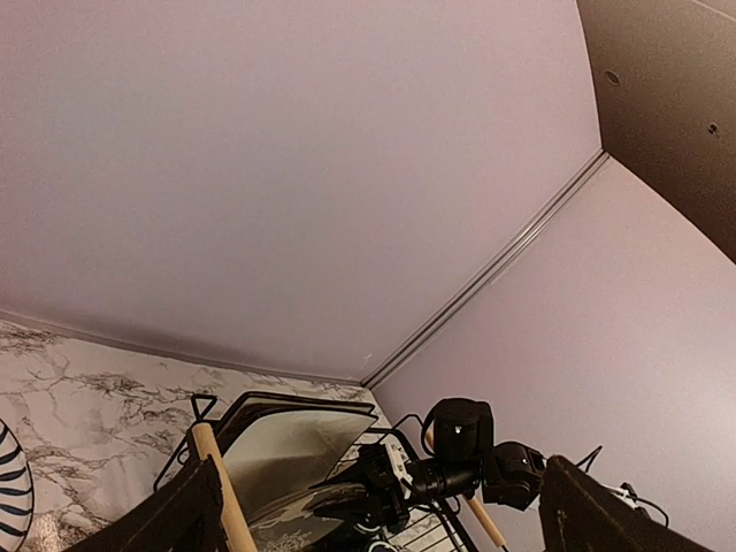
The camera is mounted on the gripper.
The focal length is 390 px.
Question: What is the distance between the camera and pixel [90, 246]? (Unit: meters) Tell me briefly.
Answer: Pixel [90, 246] appears at a camera distance of 0.407m.

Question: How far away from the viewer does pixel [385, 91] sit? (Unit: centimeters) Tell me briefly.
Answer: Along the camera's viewing axis, pixel [385, 91] is 49.2cm out.

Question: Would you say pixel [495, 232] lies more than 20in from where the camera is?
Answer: yes

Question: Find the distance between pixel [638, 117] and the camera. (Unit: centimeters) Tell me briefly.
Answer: From the lens, pixel [638, 117] is about 92.1cm away.

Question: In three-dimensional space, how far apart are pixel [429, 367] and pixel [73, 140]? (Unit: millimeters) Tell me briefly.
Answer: A straight line from pixel [429, 367] to pixel [73, 140] would be 952mm long.

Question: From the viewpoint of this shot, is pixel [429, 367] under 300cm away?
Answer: yes

